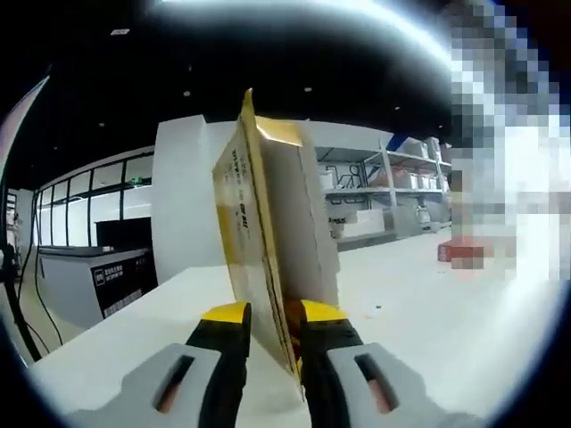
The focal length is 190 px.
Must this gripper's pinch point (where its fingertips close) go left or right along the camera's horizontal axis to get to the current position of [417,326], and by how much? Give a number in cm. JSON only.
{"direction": "right", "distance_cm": 18.7}

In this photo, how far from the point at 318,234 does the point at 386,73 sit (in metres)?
2.735

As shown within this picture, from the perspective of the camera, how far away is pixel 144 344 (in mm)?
170

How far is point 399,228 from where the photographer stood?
62.01 inches

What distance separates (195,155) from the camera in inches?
89.33

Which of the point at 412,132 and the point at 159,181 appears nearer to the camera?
the point at 159,181

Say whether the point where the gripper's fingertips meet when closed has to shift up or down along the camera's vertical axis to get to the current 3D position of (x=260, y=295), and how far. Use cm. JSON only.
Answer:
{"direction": "down", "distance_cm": 2.4}

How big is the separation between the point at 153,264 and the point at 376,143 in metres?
3.922

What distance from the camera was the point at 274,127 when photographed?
13.8 cm

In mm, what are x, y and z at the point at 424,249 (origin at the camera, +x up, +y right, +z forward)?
(-130, 565, 579)

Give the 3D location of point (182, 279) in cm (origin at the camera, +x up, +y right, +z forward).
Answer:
(-21.0, -32.5, 54.3)

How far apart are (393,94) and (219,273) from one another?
3078 mm

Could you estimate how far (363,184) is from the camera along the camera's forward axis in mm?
2575

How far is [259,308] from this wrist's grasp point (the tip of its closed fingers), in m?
0.071

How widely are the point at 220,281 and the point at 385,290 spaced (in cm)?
44.1

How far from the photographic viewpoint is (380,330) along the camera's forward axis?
0.638 ft

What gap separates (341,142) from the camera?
8.687 feet

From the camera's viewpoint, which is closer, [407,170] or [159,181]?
[159,181]

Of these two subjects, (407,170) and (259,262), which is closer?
(259,262)

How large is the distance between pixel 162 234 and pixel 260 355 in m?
2.422

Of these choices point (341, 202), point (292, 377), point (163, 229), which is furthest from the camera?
point (341, 202)

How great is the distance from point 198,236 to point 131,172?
217.4cm

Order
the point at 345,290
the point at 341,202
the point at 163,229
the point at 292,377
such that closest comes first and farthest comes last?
the point at 292,377 → the point at 345,290 → the point at 163,229 → the point at 341,202

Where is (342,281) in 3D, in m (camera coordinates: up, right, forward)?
(-0.163, 0.154, 0.437)

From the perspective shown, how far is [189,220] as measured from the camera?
2183 millimetres

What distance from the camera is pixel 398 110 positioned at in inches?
91.41

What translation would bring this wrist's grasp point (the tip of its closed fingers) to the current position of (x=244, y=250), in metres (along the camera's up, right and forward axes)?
(0.017, -0.032, 0.057)
